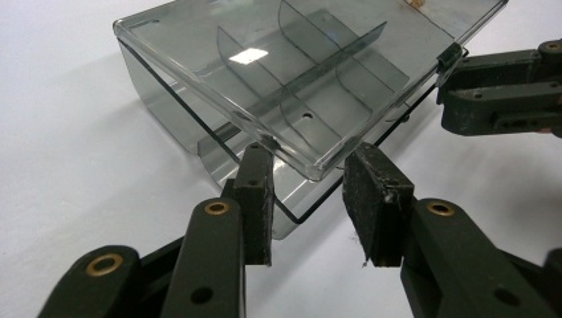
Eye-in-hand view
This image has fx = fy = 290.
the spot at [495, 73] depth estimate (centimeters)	13.9
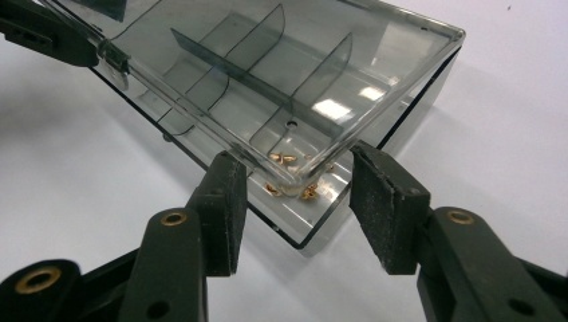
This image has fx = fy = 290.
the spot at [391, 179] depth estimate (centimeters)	7.7
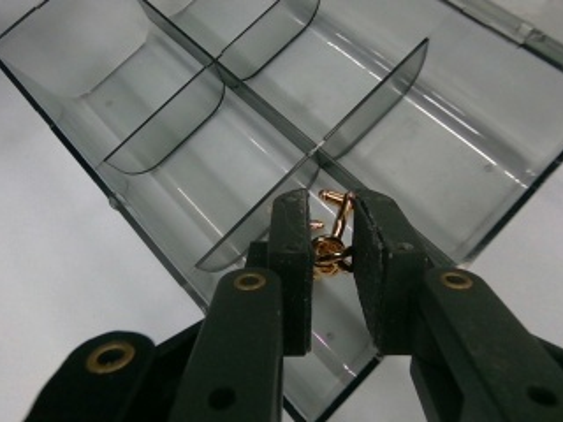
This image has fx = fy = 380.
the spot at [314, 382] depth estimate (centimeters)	13.6
